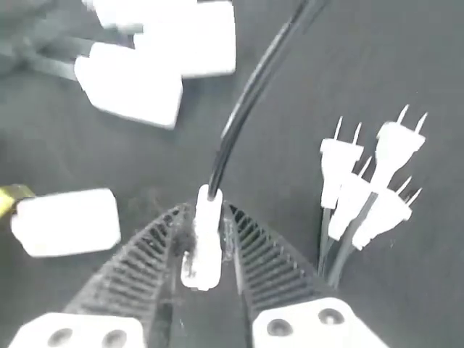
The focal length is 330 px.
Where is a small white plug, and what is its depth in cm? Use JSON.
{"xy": [341, 155], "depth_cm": 21.2}
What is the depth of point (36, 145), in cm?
20.0
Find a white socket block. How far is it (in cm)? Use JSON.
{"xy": [69, 222], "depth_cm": 19.0}
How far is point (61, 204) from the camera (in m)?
0.190
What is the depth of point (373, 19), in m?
0.212
